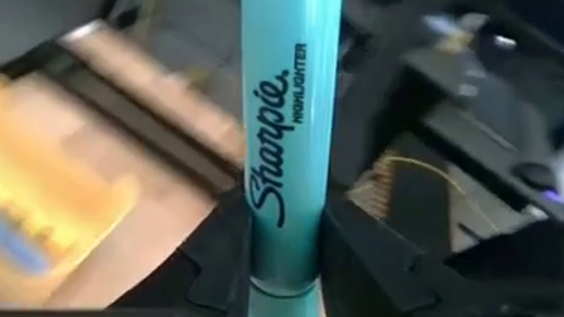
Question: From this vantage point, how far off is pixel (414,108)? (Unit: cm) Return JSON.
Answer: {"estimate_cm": 103.5}

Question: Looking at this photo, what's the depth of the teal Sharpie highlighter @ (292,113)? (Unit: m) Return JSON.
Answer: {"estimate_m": 0.085}

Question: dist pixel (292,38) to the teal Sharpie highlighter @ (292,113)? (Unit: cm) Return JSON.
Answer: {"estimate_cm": 1.3}

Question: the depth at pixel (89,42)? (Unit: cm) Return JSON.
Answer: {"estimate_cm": 67.8}

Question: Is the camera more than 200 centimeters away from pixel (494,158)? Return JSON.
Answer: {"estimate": false}

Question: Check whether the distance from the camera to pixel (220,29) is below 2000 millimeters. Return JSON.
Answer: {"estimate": false}

